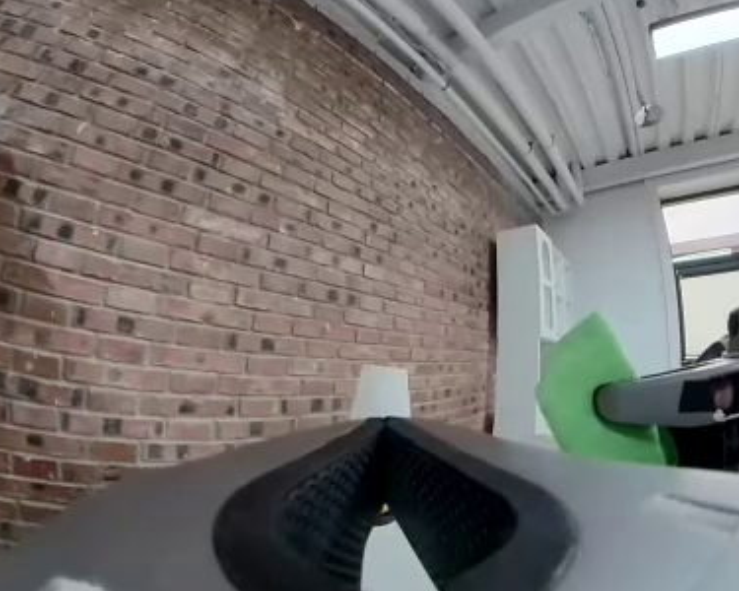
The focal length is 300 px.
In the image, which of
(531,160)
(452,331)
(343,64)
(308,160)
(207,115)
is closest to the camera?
(207,115)

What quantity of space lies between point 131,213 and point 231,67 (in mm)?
570

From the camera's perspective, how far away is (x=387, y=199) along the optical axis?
3.919ft

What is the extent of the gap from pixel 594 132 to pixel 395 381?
9.206 ft

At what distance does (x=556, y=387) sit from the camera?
0.647ft

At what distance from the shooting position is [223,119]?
29.38 inches

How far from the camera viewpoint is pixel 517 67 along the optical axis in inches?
60.10

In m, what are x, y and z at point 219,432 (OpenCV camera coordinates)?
(-0.390, 0.360, 0.705)

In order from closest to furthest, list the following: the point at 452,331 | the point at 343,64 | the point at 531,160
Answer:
the point at 343,64 < the point at 452,331 < the point at 531,160

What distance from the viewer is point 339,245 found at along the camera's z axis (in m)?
1.01

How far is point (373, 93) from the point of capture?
46.99 inches

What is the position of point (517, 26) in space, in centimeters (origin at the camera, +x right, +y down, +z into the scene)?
(77.1, -142.1, 110.4)

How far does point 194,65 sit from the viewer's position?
0.67 m

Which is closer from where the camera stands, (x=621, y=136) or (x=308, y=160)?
(x=308, y=160)

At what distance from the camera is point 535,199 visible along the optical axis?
2653 millimetres

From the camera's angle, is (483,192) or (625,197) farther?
(625,197)

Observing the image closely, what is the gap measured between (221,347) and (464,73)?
5.400 ft

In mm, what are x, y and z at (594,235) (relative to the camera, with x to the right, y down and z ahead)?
(2138, -549, 2356)

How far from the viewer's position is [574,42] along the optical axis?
1.24m

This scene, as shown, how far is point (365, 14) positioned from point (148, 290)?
1338mm

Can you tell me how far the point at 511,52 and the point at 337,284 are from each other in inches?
73.16

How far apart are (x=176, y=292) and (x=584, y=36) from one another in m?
2.46

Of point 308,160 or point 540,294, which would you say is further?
point 540,294
